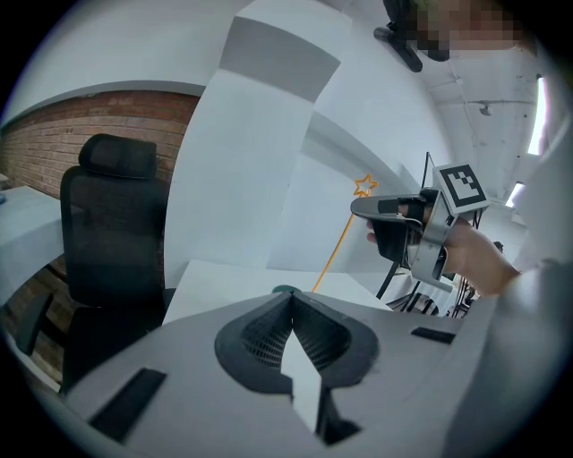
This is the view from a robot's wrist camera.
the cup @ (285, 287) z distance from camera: 11.0 inches.
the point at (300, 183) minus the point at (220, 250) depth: 9.1 inches.
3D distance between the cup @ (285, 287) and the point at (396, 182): 44.5 inches.
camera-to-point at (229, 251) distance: 19.0 inches.
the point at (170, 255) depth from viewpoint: 16.0 inches.
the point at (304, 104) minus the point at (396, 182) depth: -17.2 inches.
